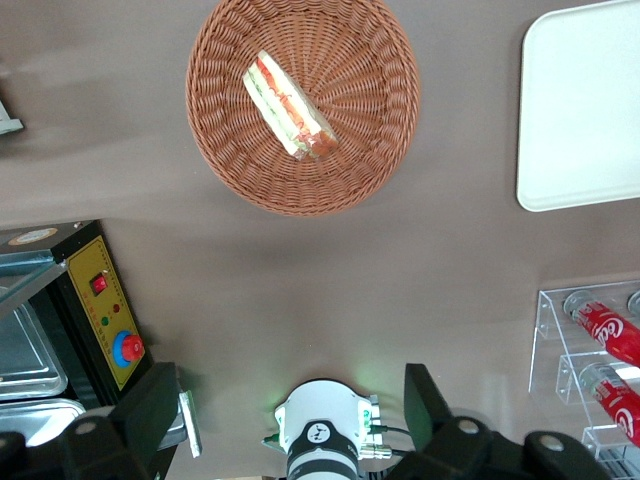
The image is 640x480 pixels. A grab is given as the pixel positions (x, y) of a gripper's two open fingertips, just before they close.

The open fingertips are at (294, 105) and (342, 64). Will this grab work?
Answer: No

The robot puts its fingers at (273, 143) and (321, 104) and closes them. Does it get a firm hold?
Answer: Yes

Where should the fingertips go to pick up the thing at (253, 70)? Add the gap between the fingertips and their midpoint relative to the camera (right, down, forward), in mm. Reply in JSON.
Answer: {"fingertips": [[268, 136], [311, 94]], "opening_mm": 70, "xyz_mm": [-39, -151, 451]}

